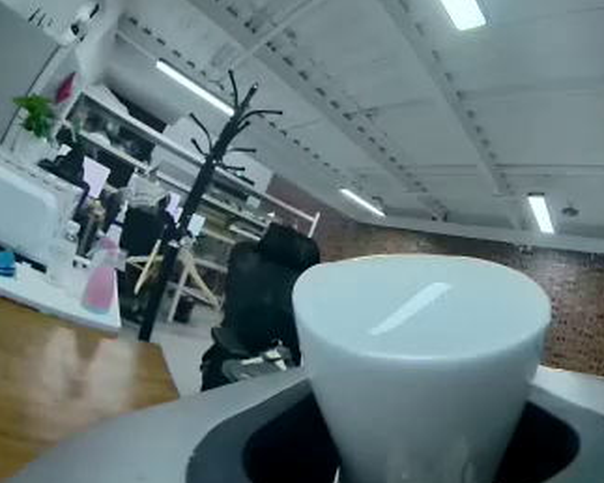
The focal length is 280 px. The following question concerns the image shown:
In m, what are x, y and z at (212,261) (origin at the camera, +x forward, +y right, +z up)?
(3.969, -1.216, -0.271)

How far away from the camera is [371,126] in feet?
10.01

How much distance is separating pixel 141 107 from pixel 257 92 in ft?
7.40

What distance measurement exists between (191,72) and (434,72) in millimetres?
3130

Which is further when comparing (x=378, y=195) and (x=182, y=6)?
(x=378, y=195)

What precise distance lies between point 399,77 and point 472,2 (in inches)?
49.97

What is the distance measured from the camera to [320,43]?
213.1cm

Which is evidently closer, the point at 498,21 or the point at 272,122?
the point at 498,21

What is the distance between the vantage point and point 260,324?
4.285 feet

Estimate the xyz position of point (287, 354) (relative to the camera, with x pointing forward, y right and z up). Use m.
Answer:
(1.292, -0.082, -0.512)

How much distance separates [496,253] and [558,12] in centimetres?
378.9

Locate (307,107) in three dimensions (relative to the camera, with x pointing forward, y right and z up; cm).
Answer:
(294.1, 0.7, 145.8)

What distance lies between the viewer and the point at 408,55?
1.60 m

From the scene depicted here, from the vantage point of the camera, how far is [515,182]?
2.67 m

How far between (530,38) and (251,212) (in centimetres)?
383.9

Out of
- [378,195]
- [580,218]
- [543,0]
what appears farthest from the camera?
[378,195]

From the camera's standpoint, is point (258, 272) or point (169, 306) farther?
point (169, 306)

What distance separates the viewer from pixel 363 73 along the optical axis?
2.26m

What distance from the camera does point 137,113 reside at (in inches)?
167.86

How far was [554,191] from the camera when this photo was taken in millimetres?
2415

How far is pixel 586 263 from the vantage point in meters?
2.70

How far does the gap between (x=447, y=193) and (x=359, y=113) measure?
78.63 inches

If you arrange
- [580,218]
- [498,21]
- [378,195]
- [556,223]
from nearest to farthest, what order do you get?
[498,21] → [580,218] → [556,223] → [378,195]
